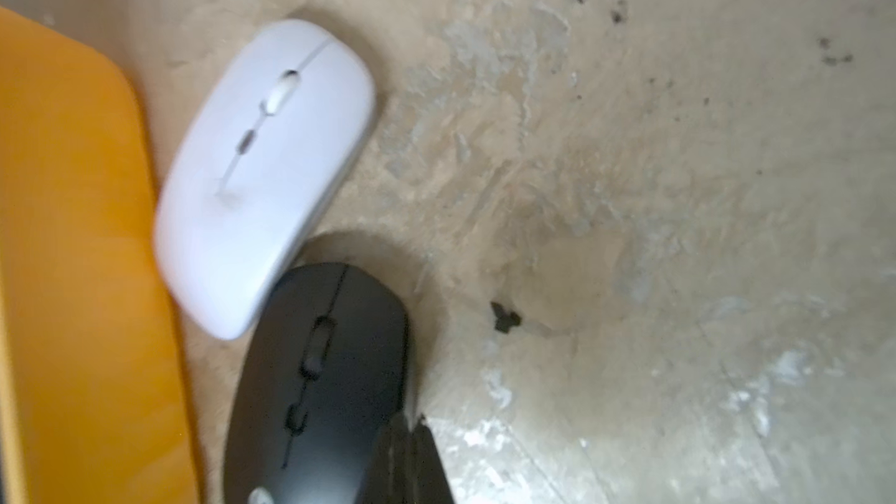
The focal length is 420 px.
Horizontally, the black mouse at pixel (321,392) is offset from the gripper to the left.
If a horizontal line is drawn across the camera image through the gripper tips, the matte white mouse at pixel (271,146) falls above it.
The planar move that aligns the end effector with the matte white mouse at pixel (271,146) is 0.042 metres left and 0.045 metres up.
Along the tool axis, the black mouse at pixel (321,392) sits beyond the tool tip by 0.027 metres.
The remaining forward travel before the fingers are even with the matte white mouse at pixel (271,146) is 0.065 metres.
